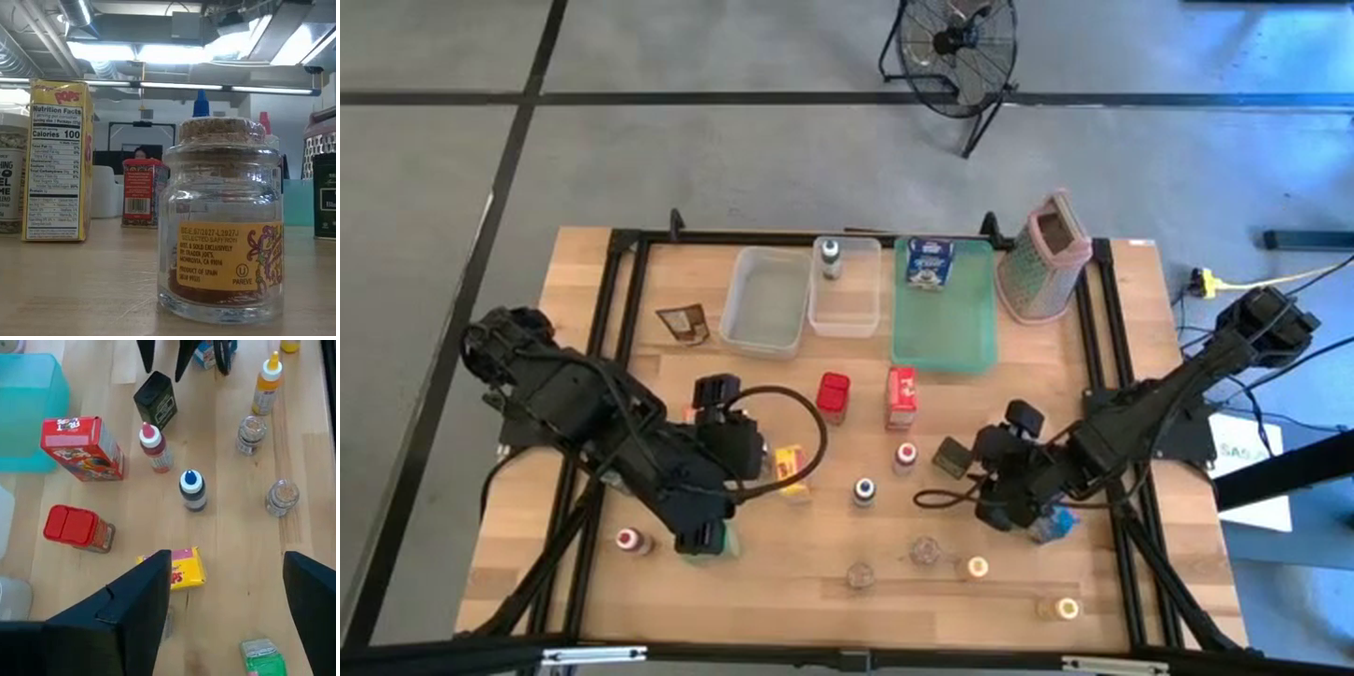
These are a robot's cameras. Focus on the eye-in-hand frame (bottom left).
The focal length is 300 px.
1. Is the separation between the yellow box at pixel (184, 567) and the tool tip below 50 centimeters?
(A) No (B) Yes
B
